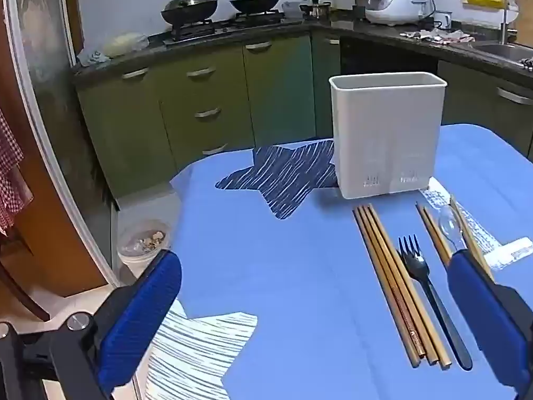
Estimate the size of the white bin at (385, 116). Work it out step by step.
Real span ~ 16.5 cm
Opposite edges: (387, 73), (395, 192)
Span in the image = sqrt((395 - 387)**2 + (192 - 73)**2) = 119 px
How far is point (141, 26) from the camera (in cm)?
167.3
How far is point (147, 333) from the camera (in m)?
0.078
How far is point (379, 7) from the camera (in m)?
1.439
